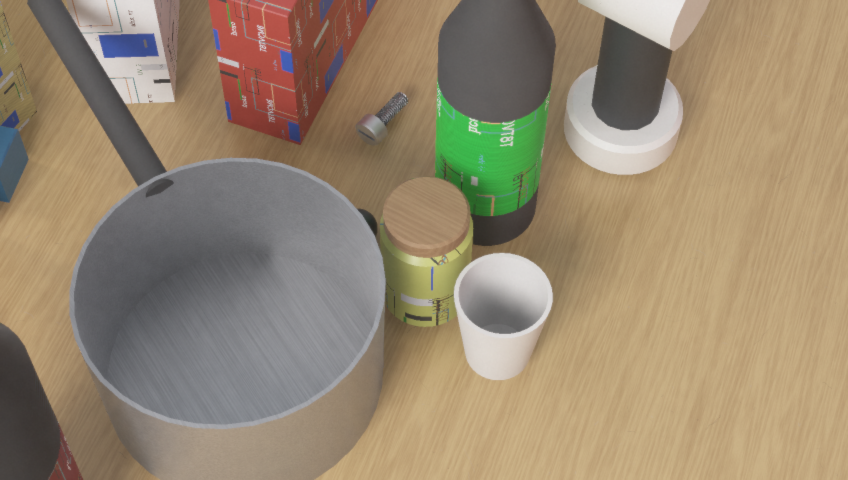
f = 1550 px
**Question:** the depth at the cup seen at (501, 308)?
**Answer:** ~108.3 cm

**Question:** Pick the nearer of the jar seen at (424, 249) and the bolt seen at (377, 123).
**Answer:** the jar

**Question:** dist the cup seen at (501, 308) to the pot seen at (223, 304)?
**Answer:** ~19.8 cm

**Question:** Measure the straight-line distance from the bolt seen at (377, 123) to the jar seen at (424, 249).
**Answer:** ~18.7 cm

**Question:** What's the distance to the pot seen at (223, 304) from the camera position?
**Answer:** ~110.4 cm

**Question:** please estimate depth for point (242, 52)
**Answer:** ~111.2 cm

**Question:** Quick one: depth of point (194, 402)?
**Answer:** ~106.2 cm

**Question:** From where this photo was taken, how far away is point (477, 211)?
**Answer:** ~110.0 cm

